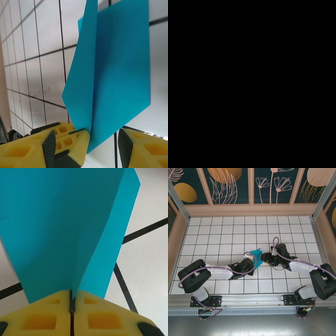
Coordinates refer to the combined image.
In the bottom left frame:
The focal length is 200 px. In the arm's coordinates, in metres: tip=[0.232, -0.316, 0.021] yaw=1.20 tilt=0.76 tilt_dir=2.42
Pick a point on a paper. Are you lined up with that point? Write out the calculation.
Paper: at (61, 196)
Going straight down, the gripper lands at: (64, 297)
Offset right in the image ~ -0.003 m
Offset up in the image ~ 0.056 m
Image right, in the arm's axes = (cos(yaw), sin(yaw)) = (cos(1.20), sin(1.20)) = (0.362, 0.932)
Image up, in the arm's axes = (-sin(yaw), cos(yaw)) = (-0.932, 0.362)
Move = offset right * image right + offset up * image up = -0.003 * (0.362, 0.932) + 0.056 * (-0.932, 0.362) = (-0.053, 0.017) m
New position = tip + move = (0.232, -0.316) + (-0.053, 0.017) = (0.179, -0.299) m
Length of the move = sqrt((-0.053)**2 + 0.017**2) = 0.056 m
Lined up (within 0.02 m)? 0.056 >= 0.02, so no
